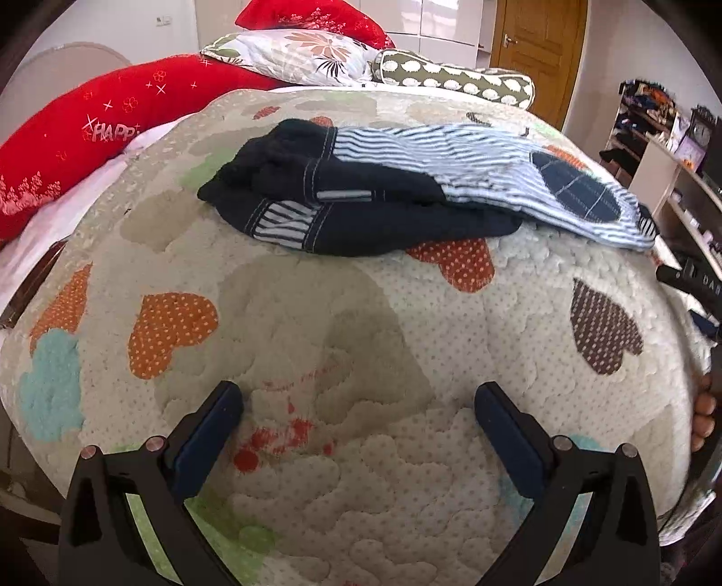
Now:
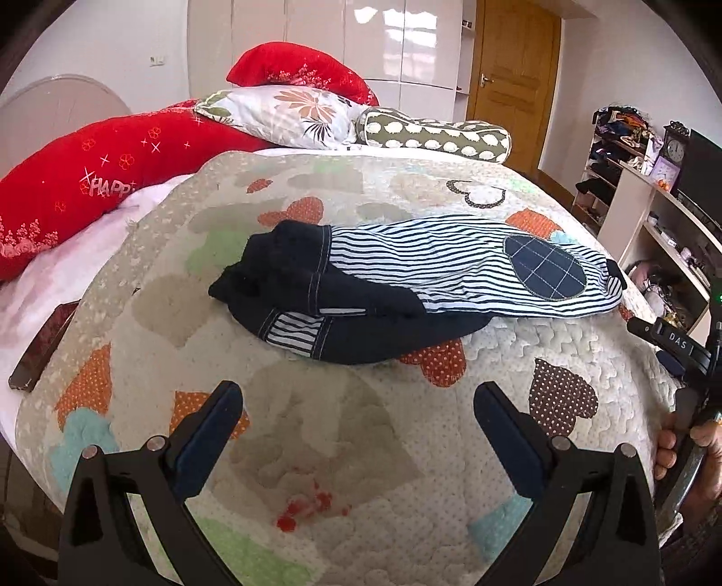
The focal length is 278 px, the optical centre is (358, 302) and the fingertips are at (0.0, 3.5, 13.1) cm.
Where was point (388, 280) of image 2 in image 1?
[400, 168]
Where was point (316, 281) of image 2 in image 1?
[314, 164]
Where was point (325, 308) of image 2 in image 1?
[323, 191]
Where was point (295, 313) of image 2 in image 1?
[288, 202]
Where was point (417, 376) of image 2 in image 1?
[434, 276]
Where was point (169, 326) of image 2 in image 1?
[153, 235]
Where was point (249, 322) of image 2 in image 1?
[237, 219]
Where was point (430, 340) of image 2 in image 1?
[450, 235]
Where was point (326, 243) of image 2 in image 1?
[330, 137]
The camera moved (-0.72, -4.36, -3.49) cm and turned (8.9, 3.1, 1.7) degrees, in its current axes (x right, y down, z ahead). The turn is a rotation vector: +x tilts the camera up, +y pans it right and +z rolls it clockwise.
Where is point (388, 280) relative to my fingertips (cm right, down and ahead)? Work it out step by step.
Match in image 1: (400, 168)
Lens distortion: too large to triangulate
Estimated depth: about 21.9 cm
Right of the camera = (x - centre x) * depth / focal length = (388 - 358) * 21.9 / 278 = 2.4 cm
Down from the camera = (y - centre y) * depth / focal length = (280 - 302) * 21.9 / 278 = -1.7 cm
From the fingertips = (right, down, depth) - fingertips = (2.4, -1.7, 21.9) - (0.0, 3.5, 13.1) = (2.4, -5.2, 8.8) cm
Between the fingers? no
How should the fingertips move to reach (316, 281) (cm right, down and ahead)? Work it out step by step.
Match in image 1: (314, 164)
Lens distortion: too large to triangulate
Estimated depth: about 19.7 cm
Right of the camera = (x - centre x) * depth / focal length = (316 - 358) * 19.7 / 278 = -3.0 cm
Down from the camera = (y - centre y) * depth / focal length = (281 - 302) * 19.7 / 278 = -1.5 cm
From the fingertips = (right, down, depth) - fingertips = (-3.0, -1.5, 19.7) - (0.0, 3.5, 13.1) = (-3.0, -5.0, 6.6) cm
Between the fingers? no
